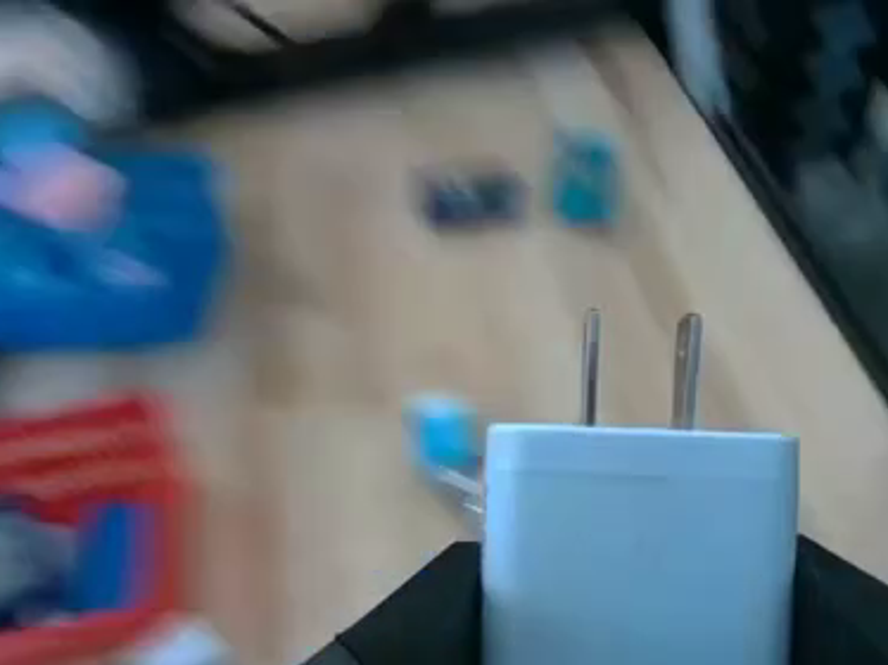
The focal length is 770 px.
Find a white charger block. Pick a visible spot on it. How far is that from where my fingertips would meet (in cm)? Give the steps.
Where the fingertips would meet: pixel (631, 569), depth ≈ 11.0 cm
White charger block: pixel (639, 514), depth ≈ 8.9 cm
Ahead = object depth - fingertip depth = 8.9 - 11.0 = -2.1 cm
Right of the fingertips ≈ -0.1 cm
Down from the fingertips ≈ -1.0 cm
Total distance = sqrt(ahead^2 + right^2 + down^2) = sqrt((-2.1)^2 + (-0.1)^2 + (-1.0)^2) = 2.3 cm
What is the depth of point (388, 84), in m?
0.581
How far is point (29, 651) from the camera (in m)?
0.312
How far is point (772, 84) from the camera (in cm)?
57.9
